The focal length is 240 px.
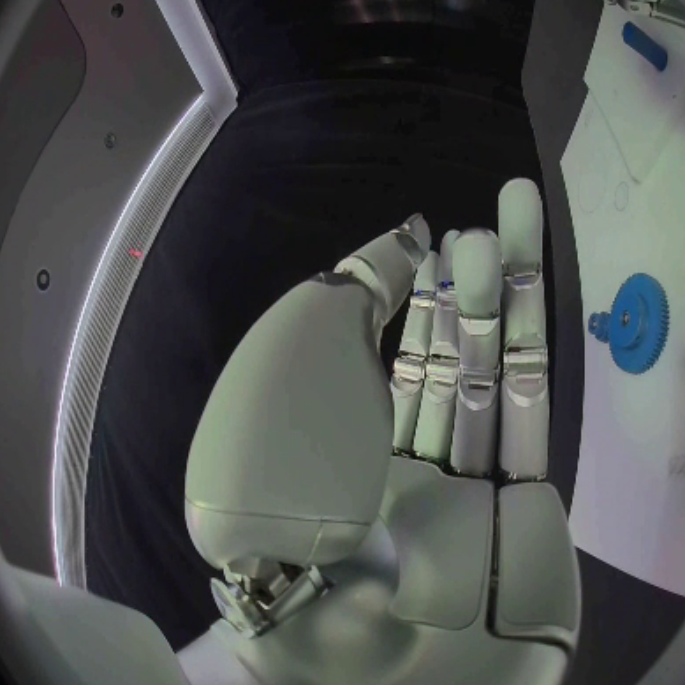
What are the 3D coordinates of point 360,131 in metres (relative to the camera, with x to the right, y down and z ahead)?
(0.057, -0.661, 0.786)

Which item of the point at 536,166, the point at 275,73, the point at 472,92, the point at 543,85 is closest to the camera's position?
the point at 543,85

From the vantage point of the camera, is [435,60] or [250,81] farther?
[250,81]

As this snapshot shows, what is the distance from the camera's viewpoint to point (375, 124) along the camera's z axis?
0.772 metres

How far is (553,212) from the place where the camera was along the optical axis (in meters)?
0.232

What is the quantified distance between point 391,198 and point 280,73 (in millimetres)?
1131

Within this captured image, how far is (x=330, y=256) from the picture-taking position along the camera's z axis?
69.0 cm

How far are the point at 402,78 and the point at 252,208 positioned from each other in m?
0.837

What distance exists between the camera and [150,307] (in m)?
0.911

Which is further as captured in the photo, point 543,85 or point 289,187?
point 289,187

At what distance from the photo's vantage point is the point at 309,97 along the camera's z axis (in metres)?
0.954

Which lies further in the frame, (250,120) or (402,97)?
(250,120)

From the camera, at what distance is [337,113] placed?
85.4 centimetres

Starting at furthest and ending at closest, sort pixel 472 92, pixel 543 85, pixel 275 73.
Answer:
pixel 275 73 → pixel 472 92 → pixel 543 85

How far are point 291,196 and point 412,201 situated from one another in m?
0.440

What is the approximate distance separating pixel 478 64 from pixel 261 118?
113.8cm

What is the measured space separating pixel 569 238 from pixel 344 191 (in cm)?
68.1

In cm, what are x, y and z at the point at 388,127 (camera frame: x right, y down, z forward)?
(16.4, -65.7, 75.1)

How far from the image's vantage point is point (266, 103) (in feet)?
3.519

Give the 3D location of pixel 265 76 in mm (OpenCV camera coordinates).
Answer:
(-524, -1301, 1076)

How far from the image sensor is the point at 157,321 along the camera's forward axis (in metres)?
0.875

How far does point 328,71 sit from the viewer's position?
972 mm

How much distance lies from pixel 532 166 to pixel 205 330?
1.230m
